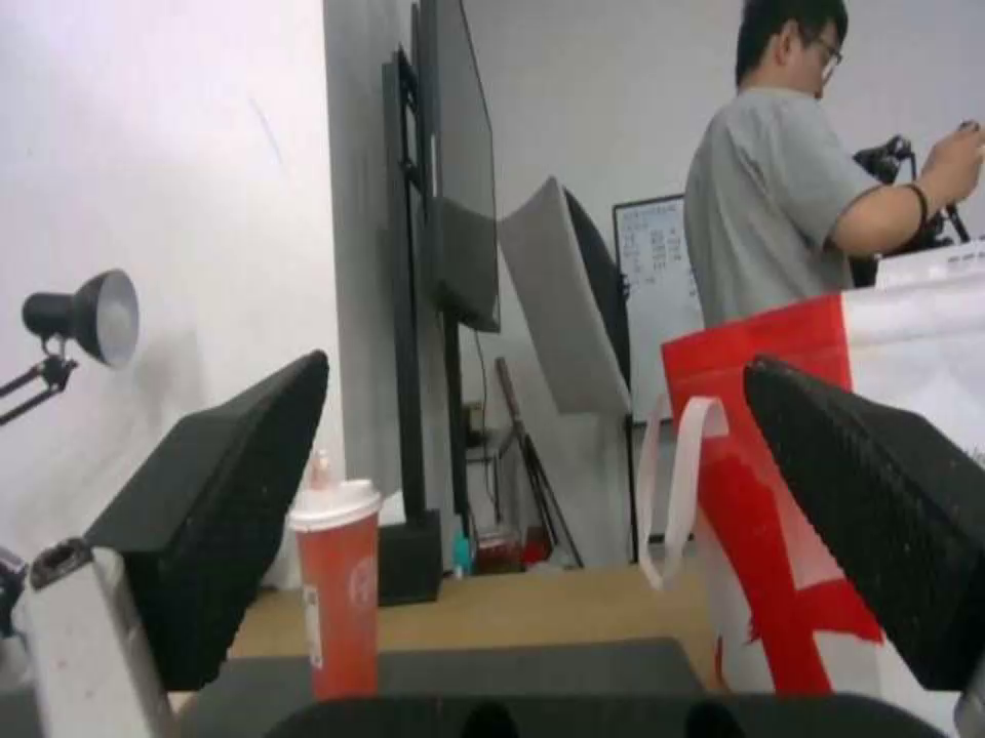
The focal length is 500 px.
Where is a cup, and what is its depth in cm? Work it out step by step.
Location: (338, 585)
Endpoints: (300, 575), (377, 577)
Span in pixels = sqrt((377 - 300)^2 + (577 - 575)^2) = 77 px
Real span ≈ 7.2 cm
Distance = focal length * real span / span in pixels = 500 * 7.2 / 77 = 46.8 cm
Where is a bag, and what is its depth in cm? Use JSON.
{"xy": [747, 502], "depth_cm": 36.4}
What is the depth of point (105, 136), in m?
0.99
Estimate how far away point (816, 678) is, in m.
0.33
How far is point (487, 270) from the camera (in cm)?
143.3
